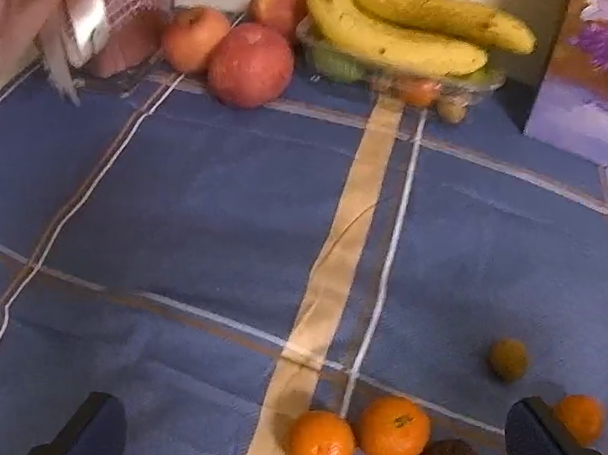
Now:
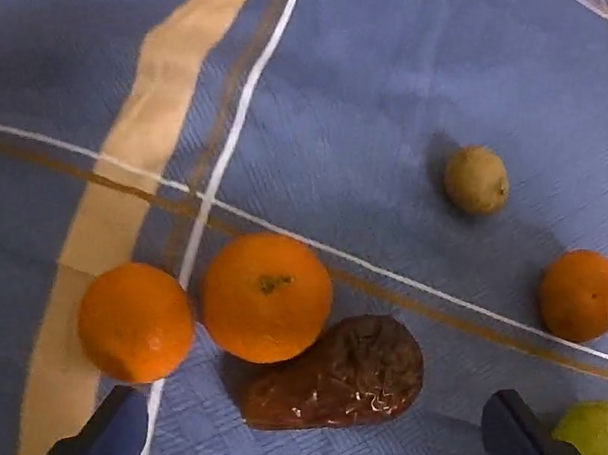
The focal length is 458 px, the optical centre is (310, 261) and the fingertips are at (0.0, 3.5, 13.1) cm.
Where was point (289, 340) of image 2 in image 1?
[409, 452]
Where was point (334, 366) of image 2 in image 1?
out of view
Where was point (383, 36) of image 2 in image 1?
[453, 261]
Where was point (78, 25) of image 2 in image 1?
[253, 244]
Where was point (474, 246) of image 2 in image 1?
[508, 398]
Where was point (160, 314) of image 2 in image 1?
[340, 438]
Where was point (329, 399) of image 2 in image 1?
out of view
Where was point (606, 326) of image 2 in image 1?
[591, 439]
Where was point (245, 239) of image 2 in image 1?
[383, 398]
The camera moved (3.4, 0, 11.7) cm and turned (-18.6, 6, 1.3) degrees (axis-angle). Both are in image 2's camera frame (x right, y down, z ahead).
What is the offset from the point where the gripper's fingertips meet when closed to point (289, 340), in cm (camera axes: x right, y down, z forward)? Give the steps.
In image 1: (409, 452)
Lens distortion: too large to triangulate
Estimated depth ≈ 12.7 cm
Right of the camera = (x - centre x) * depth / focal length = (289 - 310) * 12.7 / 458 = -0.6 cm
Down from the camera = (y - centre y) * depth / focal length = (340 - 261) * 12.7 / 458 = 2.2 cm
Offset = (right, down, depth) - fingertips = (-0.6, 2.2, 12.7) - (0.0, 3.5, 13.1) = (-0.6, -1.3, -0.4) cm
Between the fingers? maybe
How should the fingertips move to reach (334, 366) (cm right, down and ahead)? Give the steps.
In image 1: out of view, so can't triangulate
Estimated depth ≈ 12.7 cm
Right of the camera = (x - centre x) * depth / focal length = (334 - 310) * 12.7 / 458 = 0.7 cm
Down from the camera = (y - centre y) * depth / focal length = (366 - 261) * 12.7 / 458 = 2.9 cm
Offset = (right, down, depth) - fingertips = (0.7, 2.9, 12.7) - (0.0, 3.5, 13.1) = (0.7, -0.6, -0.4) cm
Between the fingers? yes
